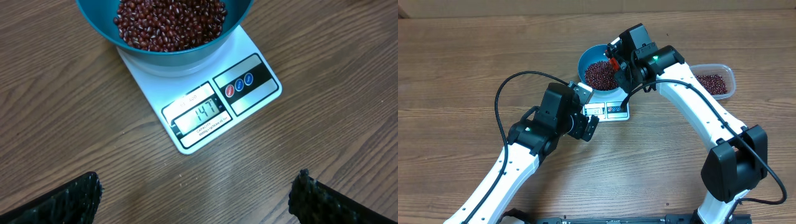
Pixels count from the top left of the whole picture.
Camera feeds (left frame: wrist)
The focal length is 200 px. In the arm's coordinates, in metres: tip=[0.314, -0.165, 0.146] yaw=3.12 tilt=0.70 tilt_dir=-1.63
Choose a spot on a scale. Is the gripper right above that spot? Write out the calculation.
Scale: pixel (251, 93)
Going straight down, the gripper lands at: (194, 171)
Offset right in the image ≈ 0.069 m
Offset up in the image ≈ 0.094 m
Image right, in the arm's axes = (cos(yaw), sin(yaw)) = (cos(3.12), sin(3.12)) = (-1.000, 0.022)
Image up, in the arm's axes = (-sin(yaw), cos(yaw)) = (-0.022, -1.000)
Move = offset right * image right + offset up * image up = 0.069 * (-1.000, 0.022) + 0.094 * (-0.022, -1.000) = (-0.071, -0.092) m
New position = tip + move = (0.314, -0.165) + (-0.071, -0.092) = (0.243, -0.257) m
Length of the move = sqrt((-0.071)^2 + (-0.092)^2) = 0.116 m
Lined up (within 0.02 m)? 0.116 >= 0.02, so no
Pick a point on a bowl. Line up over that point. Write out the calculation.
Bowl: pixel (165, 59)
Going straight down, the gripper lands at: (194, 171)
Offset right in the image ≈ -0.029 m
Offset up in the image ≈ 0.099 m
Image right, in the arm's axes = (cos(yaw), sin(yaw)) = (cos(3.12), sin(3.12)) = (-1.000, 0.022)
Image up, in the arm's axes = (-sin(yaw), cos(yaw)) = (-0.022, -1.000)
Move = offset right * image right + offset up * image up = -0.029 * (-1.000, 0.022) + 0.099 * (-0.022, -1.000) = (0.027, -0.100) m
New position = tip + move = (0.314, -0.165) + (0.027, -0.100) = (0.341, -0.265) m
Length of the move = sqrt(0.027^2 + (-0.100)^2) = 0.104 m
Lined up before the move (within 0.02 m)? 0.104 >= 0.02, so no
